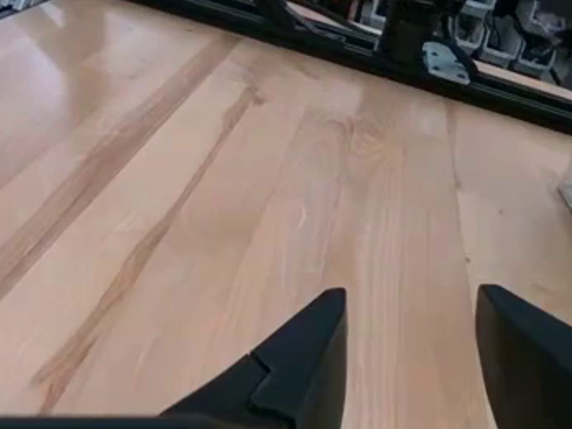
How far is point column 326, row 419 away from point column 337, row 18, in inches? ~25.4 inches
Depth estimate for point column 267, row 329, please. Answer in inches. ~10.6 inches
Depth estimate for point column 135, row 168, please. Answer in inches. ~14.1 inches
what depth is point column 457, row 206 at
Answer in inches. ~15.9 inches
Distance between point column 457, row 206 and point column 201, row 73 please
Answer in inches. ~10.3 inches
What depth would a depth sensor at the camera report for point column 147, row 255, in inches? ~11.7 inches
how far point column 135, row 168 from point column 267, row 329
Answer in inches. ~6.0 inches
